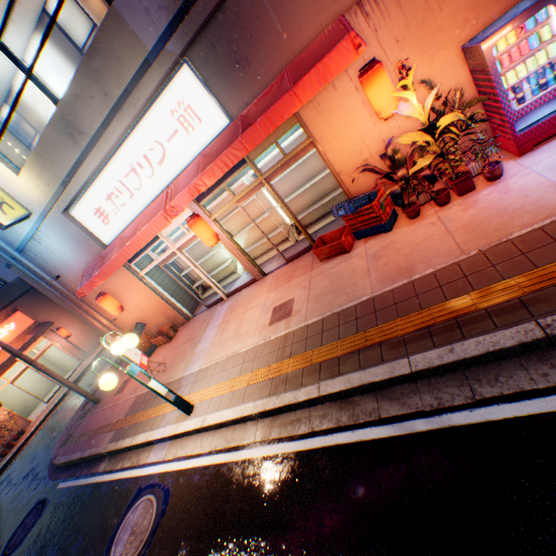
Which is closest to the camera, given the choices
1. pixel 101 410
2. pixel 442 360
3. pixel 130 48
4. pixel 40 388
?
pixel 442 360

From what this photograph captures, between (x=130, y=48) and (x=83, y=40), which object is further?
(x=83, y=40)

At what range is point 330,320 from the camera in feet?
17.2

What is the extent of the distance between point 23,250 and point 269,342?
10.0 m

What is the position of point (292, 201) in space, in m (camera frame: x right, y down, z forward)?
(0.47, -2.50, 9.15)

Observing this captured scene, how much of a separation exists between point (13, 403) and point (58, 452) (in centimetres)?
1300

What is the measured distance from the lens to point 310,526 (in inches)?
124

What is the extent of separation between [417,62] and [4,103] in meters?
10.9

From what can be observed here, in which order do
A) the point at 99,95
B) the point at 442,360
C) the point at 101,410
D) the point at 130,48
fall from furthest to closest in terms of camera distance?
the point at 101,410 → the point at 99,95 → the point at 130,48 → the point at 442,360

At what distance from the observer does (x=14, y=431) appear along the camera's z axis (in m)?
15.5

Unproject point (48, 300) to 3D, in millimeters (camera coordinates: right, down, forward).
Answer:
(-15873, 1530, 19203)

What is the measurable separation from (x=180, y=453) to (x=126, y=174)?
715cm

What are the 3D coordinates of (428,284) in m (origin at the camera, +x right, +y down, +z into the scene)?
(2.33, 0.10, 4.30)

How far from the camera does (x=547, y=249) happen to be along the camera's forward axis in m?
3.46

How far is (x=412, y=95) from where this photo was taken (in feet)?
15.1

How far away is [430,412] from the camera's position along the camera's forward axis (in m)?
3.20

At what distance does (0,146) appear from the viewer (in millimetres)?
8125

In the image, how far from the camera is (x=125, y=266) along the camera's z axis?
31.6 feet

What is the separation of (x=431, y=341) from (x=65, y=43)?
406 inches

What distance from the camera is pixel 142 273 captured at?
9828mm

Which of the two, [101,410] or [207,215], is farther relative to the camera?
[101,410]

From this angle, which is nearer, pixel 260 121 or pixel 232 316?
pixel 260 121

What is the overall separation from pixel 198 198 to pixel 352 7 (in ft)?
17.1
